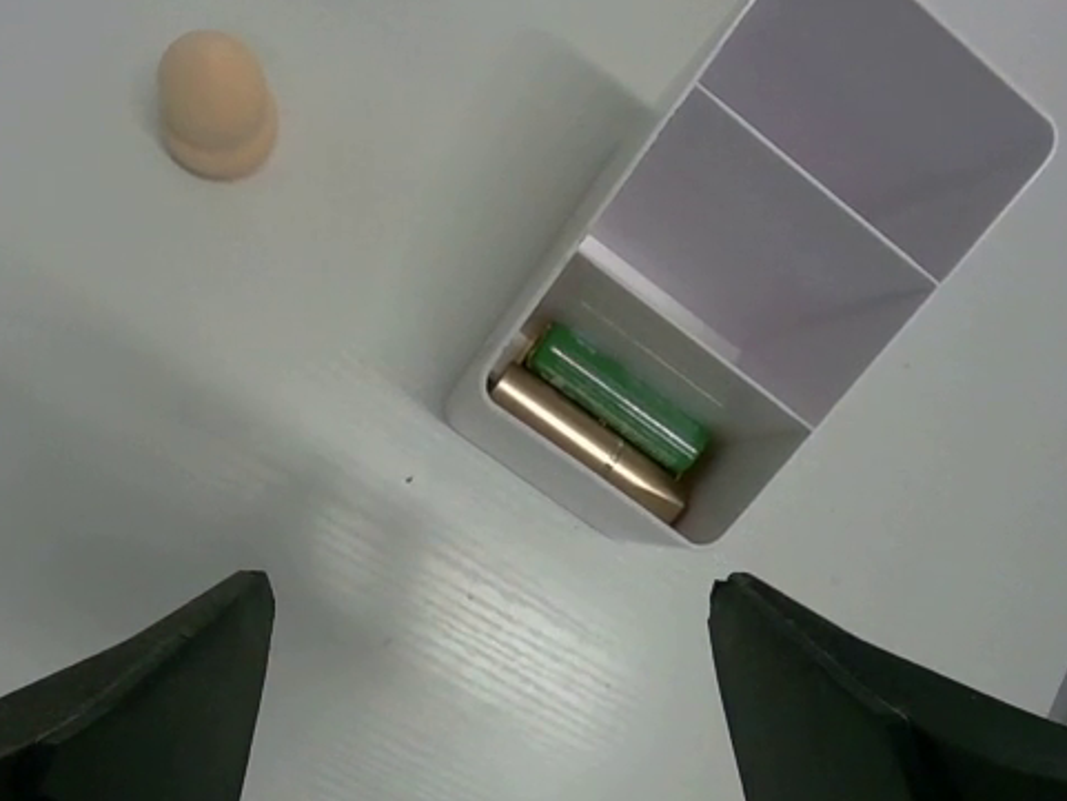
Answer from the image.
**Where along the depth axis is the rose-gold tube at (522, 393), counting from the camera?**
0.299 m.

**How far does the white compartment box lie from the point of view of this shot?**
0.292 m.

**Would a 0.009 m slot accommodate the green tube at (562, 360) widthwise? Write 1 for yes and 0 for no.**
0

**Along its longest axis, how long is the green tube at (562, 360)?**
0.069 m.

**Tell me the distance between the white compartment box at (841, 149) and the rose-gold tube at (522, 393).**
0.135 m.

